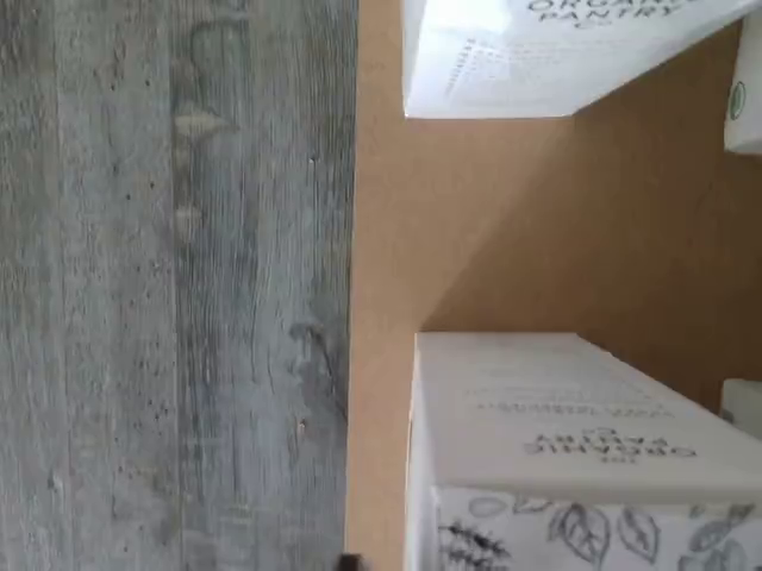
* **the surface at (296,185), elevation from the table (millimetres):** 0
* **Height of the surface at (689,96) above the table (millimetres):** 80
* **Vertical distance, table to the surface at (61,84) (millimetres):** 0
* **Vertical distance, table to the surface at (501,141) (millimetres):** 74
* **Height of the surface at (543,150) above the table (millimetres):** 75
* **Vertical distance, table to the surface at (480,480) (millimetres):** 252
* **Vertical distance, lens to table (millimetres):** 363
